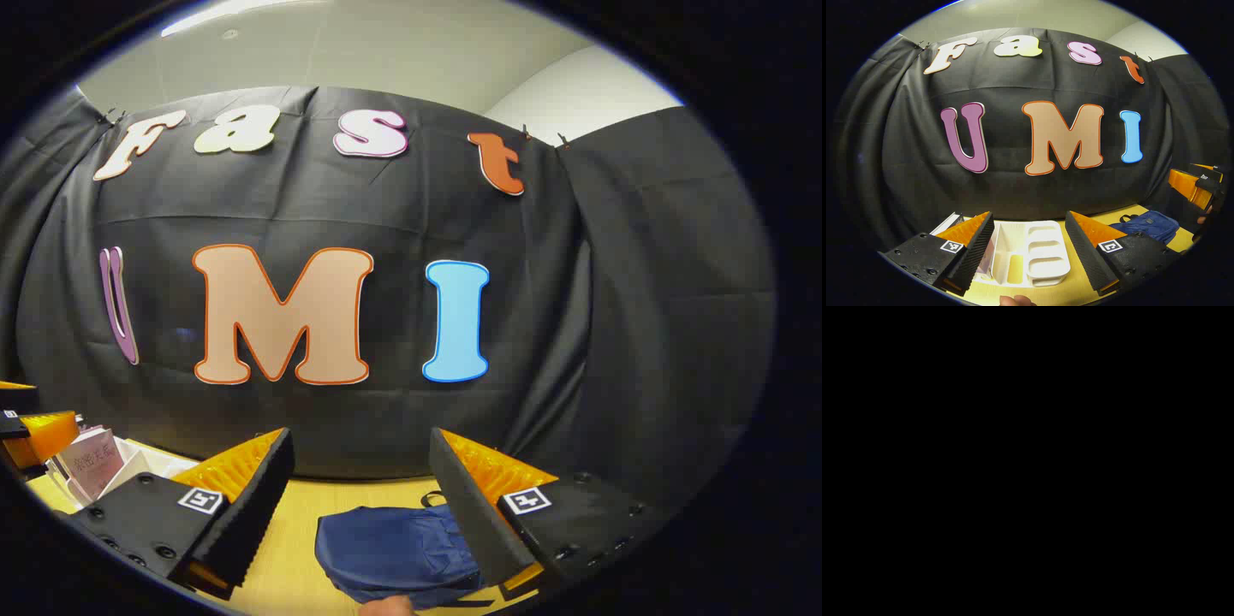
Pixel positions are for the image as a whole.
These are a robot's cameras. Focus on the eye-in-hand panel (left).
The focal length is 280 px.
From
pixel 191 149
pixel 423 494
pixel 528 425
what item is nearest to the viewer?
pixel 191 149

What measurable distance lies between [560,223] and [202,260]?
3.554 feet

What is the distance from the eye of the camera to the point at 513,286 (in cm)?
74.7

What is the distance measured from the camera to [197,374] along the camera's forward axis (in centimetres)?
44.7

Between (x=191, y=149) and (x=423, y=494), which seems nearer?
(x=191, y=149)

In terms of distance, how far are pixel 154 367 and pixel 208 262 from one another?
341mm

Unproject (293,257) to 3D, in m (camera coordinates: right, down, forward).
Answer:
(-0.238, -0.119, 0.511)

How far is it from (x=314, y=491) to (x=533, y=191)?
1.267 meters

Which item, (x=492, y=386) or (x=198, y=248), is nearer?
(x=198, y=248)

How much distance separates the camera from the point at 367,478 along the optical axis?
1.990ft

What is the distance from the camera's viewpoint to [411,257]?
625mm

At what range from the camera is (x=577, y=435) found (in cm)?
73.9

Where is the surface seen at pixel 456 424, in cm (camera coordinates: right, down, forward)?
(13.1, 34.6, 65.5)

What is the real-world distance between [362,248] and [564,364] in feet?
2.380

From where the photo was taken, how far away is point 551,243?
2.678 ft

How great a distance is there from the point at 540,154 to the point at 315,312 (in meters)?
1.118

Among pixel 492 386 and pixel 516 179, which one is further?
pixel 516 179

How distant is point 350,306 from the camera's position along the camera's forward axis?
22.05 inches

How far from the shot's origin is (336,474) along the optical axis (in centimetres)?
57.4

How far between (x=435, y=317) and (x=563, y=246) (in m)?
0.573

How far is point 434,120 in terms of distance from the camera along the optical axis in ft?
2.235

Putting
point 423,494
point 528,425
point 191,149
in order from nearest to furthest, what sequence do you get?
point 191,149 → point 423,494 → point 528,425

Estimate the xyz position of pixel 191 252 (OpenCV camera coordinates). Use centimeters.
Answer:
(-45.6, -14.1, 42.7)
